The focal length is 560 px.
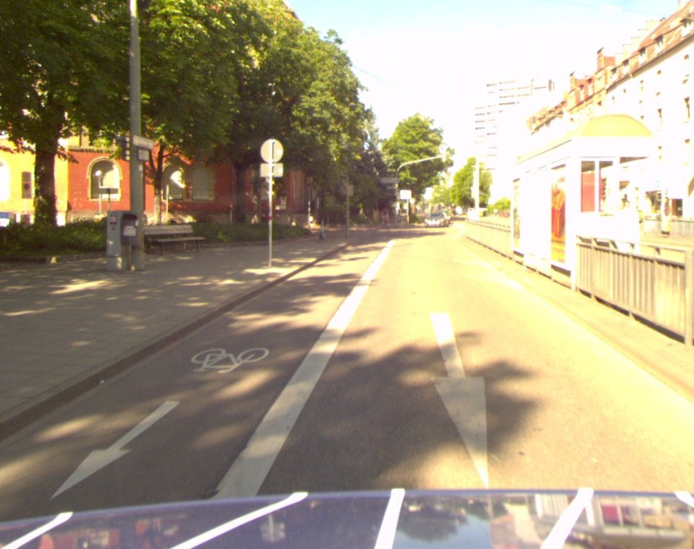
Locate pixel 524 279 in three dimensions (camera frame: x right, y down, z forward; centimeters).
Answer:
(385, 10, 1167)

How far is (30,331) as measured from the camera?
297 inches

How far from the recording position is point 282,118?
2416 centimetres

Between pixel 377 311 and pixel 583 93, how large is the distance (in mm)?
71544

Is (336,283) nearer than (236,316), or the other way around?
(236,316)

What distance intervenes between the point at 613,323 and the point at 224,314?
223 inches

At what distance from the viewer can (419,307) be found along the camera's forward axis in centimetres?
933

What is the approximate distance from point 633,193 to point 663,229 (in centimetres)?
3093

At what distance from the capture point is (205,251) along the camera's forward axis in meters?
19.0

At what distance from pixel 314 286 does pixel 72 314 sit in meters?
4.84

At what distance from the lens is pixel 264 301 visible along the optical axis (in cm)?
1051

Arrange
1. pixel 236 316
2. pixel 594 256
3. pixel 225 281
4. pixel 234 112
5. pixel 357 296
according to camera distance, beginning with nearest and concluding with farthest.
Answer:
pixel 594 256
pixel 236 316
pixel 357 296
pixel 225 281
pixel 234 112

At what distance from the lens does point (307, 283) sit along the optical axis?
12.7 metres

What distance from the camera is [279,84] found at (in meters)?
25.3

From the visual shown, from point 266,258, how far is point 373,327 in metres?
10.1

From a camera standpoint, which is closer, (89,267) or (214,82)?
(89,267)

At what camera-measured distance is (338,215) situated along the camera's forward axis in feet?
156

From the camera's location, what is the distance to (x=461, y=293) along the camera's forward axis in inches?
420

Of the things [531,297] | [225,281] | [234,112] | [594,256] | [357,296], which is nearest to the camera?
[594,256]

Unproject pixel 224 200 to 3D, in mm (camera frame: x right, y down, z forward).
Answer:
(-8750, -5548, 41447)

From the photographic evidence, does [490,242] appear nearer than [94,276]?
No

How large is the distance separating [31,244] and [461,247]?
48.4 ft

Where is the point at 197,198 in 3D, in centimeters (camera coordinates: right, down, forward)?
(-1050, -558, 4077)
